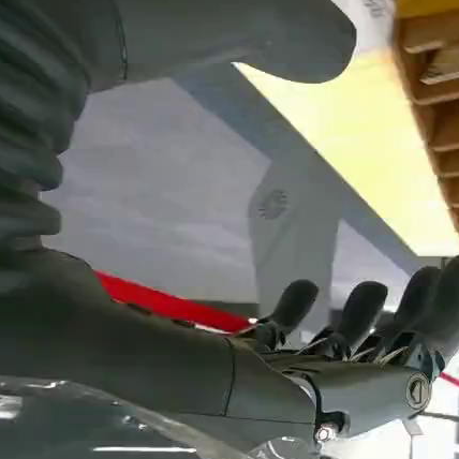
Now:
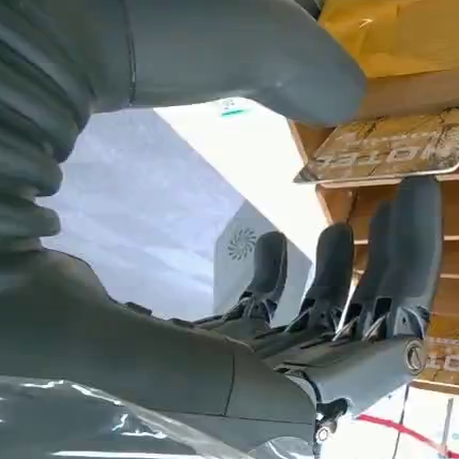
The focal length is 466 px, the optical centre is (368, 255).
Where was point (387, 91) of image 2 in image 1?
out of view
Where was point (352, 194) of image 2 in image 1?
[433, 112]
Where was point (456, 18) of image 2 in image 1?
out of view
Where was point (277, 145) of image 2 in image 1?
[345, 86]
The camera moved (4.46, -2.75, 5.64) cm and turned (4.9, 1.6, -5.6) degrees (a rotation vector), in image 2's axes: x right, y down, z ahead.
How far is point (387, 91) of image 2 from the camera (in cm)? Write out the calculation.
Match in image 1: out of view, so can't triangulate
Depth ≈ 16.2 cm
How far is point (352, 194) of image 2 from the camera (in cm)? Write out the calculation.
Match in image 1: (433, 112)
Lens distortion: small
With the camera's turn undone = (433, 112) rotated by (-4.9, -1.6, 5.6) degrees = (430, 161)
Disparity in x = 430 − 352 = 78 px
Pixels from centre = 430 − 368 = 62 px
Depth = (focal length × move right − pixels from centre × move ahead) ÷ disparity = (466 × 4.46 − 62 × 5.64) ÷ 78 = (2078.36 − 349.68) ÷ 78 = 1728.68 ÷ 78 = 22.2 cm
